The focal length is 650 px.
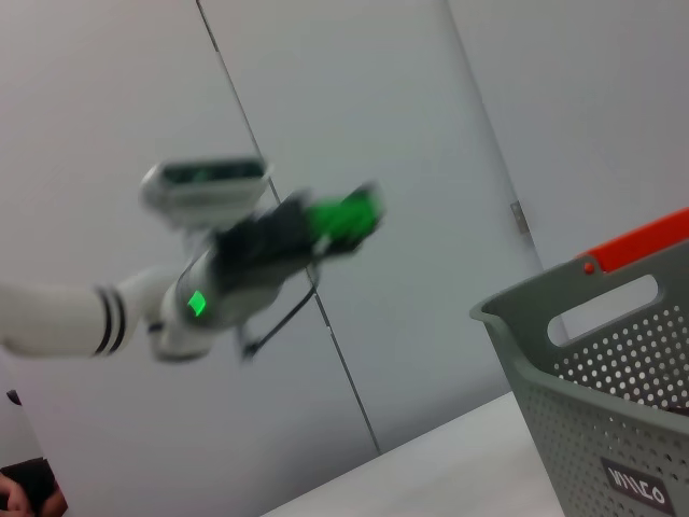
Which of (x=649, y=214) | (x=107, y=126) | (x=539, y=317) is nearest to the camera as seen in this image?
(x=539, y=317)

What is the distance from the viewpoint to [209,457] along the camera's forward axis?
87.4 cm

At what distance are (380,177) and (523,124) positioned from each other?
0.191m

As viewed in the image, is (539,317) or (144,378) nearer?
(539,317)

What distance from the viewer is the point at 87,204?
836 mm

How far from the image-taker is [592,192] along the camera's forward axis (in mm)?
741

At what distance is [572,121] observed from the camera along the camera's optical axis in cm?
73.3

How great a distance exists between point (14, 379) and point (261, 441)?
327mm

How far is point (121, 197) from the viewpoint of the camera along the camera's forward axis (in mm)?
839

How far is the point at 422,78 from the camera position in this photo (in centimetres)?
85.7

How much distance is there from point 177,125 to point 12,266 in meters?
0.275

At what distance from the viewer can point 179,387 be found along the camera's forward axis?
0.863 m

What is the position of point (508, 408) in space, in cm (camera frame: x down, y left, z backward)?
(18.3, -19.3, -80.6)

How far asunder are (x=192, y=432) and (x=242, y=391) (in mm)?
85

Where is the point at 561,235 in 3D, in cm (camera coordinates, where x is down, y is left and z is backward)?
(-3.1, -26.3, -82.1)

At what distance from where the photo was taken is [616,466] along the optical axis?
0.375 meters

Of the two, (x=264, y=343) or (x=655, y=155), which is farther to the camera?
(x=264, y=343)
